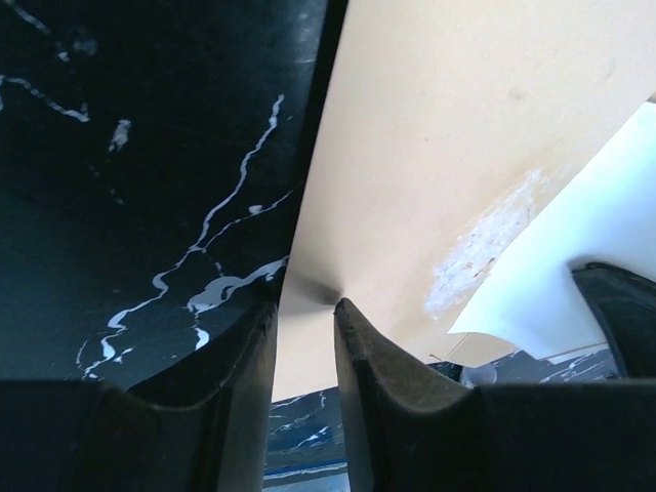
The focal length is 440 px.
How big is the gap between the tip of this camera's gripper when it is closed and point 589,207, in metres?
0.10

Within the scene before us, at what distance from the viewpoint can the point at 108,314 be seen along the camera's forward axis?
0.417 feet

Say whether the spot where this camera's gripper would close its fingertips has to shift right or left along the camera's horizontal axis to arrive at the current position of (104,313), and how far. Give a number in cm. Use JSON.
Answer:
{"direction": "left", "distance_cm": 5.7}

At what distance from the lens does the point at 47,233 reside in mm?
96

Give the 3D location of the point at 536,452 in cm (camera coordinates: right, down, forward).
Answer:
(1.4, 1.4, 3.1)

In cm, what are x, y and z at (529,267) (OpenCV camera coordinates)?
(7.8, 0.8, 17.4)

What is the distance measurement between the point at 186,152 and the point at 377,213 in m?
0.06

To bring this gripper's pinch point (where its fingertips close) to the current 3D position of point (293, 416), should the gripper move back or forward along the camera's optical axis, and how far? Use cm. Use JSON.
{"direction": "forward", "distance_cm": 11.5}

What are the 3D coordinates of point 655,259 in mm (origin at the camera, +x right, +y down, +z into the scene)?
(114, 5, 158)

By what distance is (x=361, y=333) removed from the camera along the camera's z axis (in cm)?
10.7

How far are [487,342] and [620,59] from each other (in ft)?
0.54

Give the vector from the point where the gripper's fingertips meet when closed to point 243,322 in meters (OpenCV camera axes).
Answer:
(-0.014, 0.001, -0.033)

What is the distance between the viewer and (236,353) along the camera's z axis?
0.09m

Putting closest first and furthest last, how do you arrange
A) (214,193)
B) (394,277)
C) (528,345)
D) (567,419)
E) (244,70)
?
(567,419), (244,70), (214,193), (394,277), (528,345)

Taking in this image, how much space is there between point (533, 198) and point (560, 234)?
0.03 meters

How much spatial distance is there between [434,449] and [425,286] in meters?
0.12

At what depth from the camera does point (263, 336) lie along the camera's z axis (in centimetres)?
11.9

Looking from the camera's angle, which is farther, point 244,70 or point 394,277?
point 394,277

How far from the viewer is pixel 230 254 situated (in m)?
0.12

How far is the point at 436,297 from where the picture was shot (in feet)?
0.58

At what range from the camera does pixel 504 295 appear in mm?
190

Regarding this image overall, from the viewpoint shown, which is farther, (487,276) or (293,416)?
(293,416)

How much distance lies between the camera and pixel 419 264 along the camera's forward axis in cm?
15.3

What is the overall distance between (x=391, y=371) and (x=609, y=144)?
96mm

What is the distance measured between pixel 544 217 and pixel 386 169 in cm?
6.9

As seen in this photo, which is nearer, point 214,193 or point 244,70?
point 244,70

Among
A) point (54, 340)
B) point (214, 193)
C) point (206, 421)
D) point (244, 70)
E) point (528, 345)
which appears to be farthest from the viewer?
point (528, 345)
